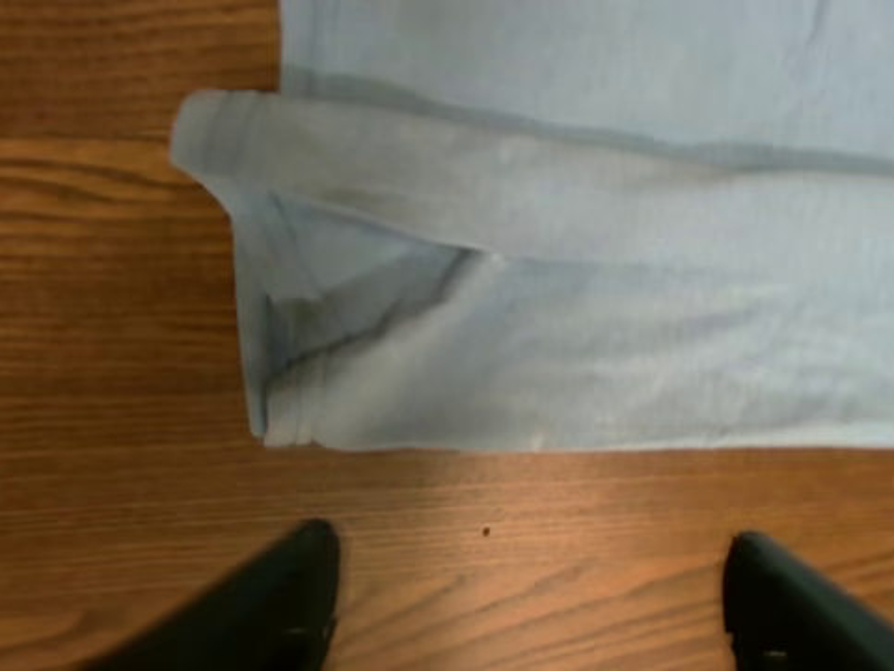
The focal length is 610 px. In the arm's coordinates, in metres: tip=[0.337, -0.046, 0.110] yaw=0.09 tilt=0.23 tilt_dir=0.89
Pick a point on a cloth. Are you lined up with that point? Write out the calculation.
Cloth: pixel (632, 224)
Spot straight below the gripper: (479, 336)
Offset right in the image ≈ 0.050 m
Offset up in the image ≈ 0.038 m
Image right, in the arm's axes = (cos(yaw), sin(yaw)) = (cos(0.09), sin(0.09)) = (0.996, 0.090)
Image up, in the arm's axes = (-sin(yaw), cos(yaw)) = (-0.090, 0.996)
Move = offset right × image right + offset up × image up = 0.050 × (0.996, 0.090) + 0.038 × (-0.090, 0.996) = (0.046, 0.042) m
Target = tip + move = (0.337, -0.046) + (0.046, 0.042) = (0.383, -0.004) m
Distance to move = √(0.046² + 0.042²) = 0.062 m
Lined up (within 0.02 m)? 0.062 ≥ 0.02, so no
